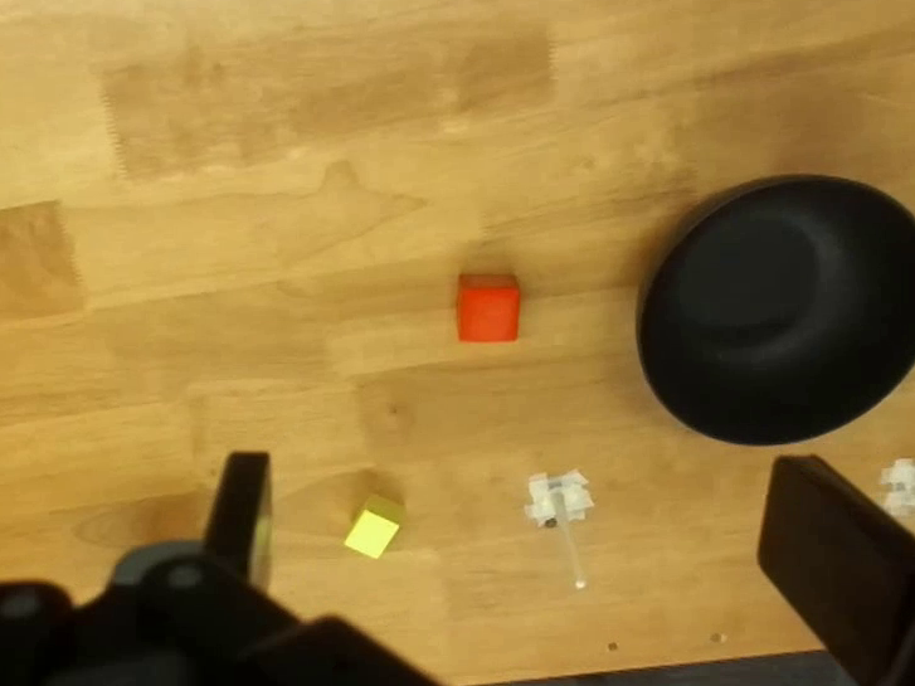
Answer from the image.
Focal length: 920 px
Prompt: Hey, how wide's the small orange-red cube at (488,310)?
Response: Best guess: 1.6in.

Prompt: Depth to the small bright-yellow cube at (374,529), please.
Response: 26.2in from the camera.

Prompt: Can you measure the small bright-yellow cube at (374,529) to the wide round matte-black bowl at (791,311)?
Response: Somewhere around 12.5in.

